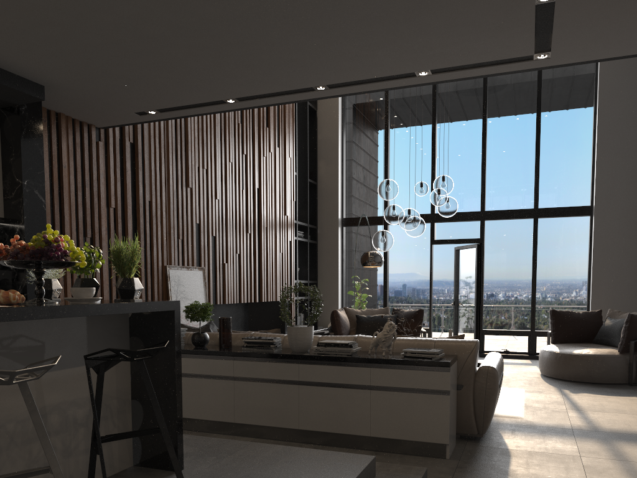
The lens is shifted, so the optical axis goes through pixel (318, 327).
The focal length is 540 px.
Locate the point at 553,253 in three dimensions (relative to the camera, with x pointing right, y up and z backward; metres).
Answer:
(3.94, 1.25, -9.13)

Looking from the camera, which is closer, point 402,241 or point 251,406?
point 251,406

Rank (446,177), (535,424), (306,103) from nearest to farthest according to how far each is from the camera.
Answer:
(535,424), (446,177), (306,103)

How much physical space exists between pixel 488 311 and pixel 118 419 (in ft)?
25.8

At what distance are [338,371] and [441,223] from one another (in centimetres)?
641

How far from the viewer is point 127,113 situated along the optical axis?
4479 millimetres

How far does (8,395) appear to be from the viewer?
227 centimetres

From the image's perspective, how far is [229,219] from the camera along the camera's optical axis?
23.0ft

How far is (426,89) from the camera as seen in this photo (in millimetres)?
9690

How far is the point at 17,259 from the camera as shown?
2395 mm

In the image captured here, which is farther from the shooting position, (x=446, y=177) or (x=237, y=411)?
(x=446, y=177)

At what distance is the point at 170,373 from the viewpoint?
2.87m

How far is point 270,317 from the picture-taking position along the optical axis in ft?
28.4

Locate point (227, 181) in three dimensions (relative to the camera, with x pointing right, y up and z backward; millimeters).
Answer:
(-1149, 1855, -6910)

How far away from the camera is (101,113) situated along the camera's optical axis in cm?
448

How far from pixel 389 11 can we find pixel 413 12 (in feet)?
0.43

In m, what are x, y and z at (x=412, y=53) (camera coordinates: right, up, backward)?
(0.57, 1.68, -3.33)

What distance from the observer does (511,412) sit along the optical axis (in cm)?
524

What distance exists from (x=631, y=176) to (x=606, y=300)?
1.94 m

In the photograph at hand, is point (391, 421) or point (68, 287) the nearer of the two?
point (391, 421)

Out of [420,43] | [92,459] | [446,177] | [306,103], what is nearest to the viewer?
[92,459]

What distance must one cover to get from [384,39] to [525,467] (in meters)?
2.86

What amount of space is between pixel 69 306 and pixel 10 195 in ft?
8.05
